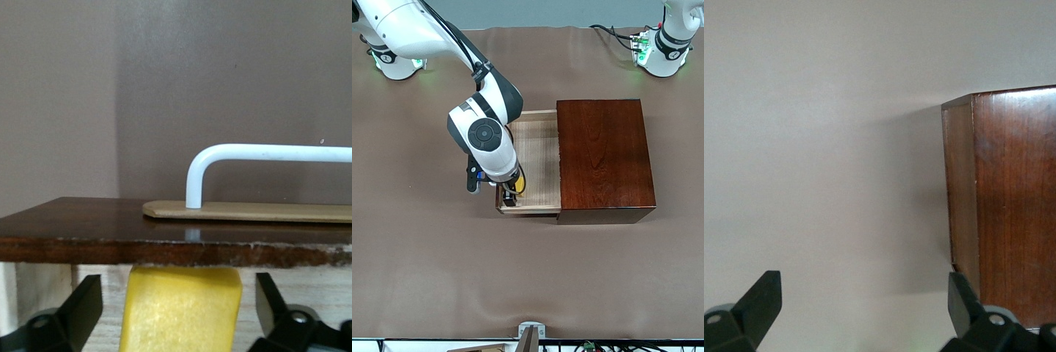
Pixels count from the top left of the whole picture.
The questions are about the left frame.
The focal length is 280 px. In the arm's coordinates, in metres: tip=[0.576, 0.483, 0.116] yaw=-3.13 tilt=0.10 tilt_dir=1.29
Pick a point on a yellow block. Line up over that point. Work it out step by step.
Yellow block: at (182, 308)
Going straight down, the gripper lands at: (178, 280)
Gap right in the picture ≈ 0.005 m
Gap up in the picture ≈ 0.017 m (measured in the arm's xy plane; from this camera angle, the point appears below the landing spot)
Picture right, in the arm's axes = (cos(yaw), sin(yaw)) = (cos(-3.13), sin(-3.13)) = (-1.000, -0.012)
Picture up, in the arm's axes = (-sin(yaw), cos(yaw)) = (0.012, -1.000)
Move = gap right × picture right + gap up × picture up = 0.005 × (-1.000, -0.012) + 0.017 × (0.012, -1.000) = (-0.005, -0.017) m
Target = tip + move = (0.576, 0.483) + (-0.005, -0.017) = (0.571, 0.466) m
Length of the move = √((-0.005)² + (-0.017)²) = 0.018 m
Lined up to begin with (within 0.02 m)? 0.018 < 0.02, so yes
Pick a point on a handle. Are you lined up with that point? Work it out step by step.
Handle: at (306, 153)
Going straight down, the gripper lands at: (178, 280)
Gap right in the picture ≈ 0.060 m
Gap up in the picture ≈ 0.076 m
Picture right, in the arm's axes = (cos(yaw), sin(yaw)) = (cos(-3.13), sin(-3.13)) = (-1.000, -0.012)
Picture up, in the arm's axes = (-sin(yaw), cos(yaw)) = (0.012, -1.000)
Move = gap right × picture right + gap up × picture up = 0.060 × (-1.000, -0.012) + 0.076 × (0.012, -1.000) = (-0.059, -0.077) m
Target = tip + move = (0.576, 0.483) + (-0.059, -0.077) = (0.517, 0.406) m
Length of the move = √((-0.059)² + (-0.077)²) = 0.097 m
Lined up (within 0.02 m)? 0.097 ≥ 0.02, so no
